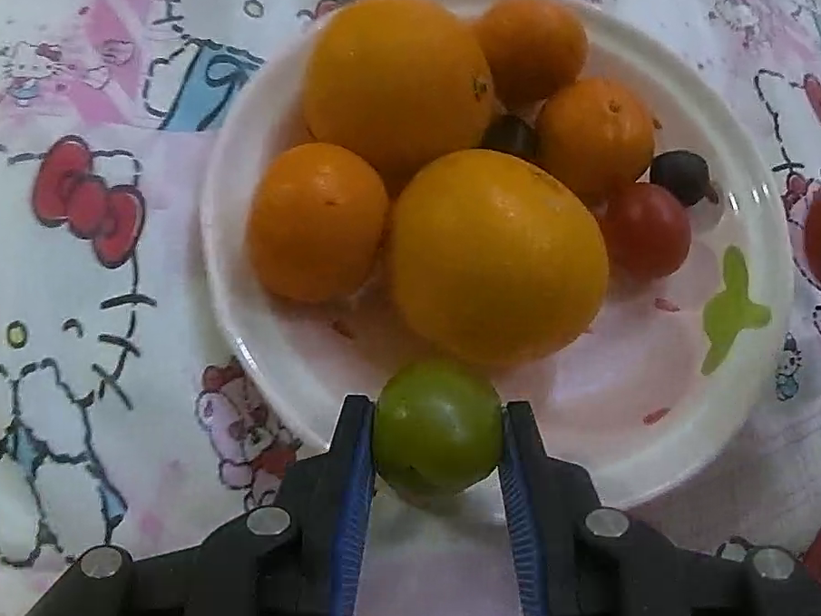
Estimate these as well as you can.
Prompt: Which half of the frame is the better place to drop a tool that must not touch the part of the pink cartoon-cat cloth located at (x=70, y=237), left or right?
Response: Right.

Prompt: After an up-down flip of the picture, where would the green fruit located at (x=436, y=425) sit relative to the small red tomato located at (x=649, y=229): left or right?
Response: Left.

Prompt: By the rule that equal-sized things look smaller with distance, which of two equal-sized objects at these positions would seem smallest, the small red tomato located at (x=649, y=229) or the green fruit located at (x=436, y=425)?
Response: The small red tomato.

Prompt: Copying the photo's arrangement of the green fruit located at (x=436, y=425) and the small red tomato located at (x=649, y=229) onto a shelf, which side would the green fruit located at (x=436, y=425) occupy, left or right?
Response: Left.

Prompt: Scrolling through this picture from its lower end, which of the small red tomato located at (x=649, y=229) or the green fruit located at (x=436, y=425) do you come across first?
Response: The green fruit.

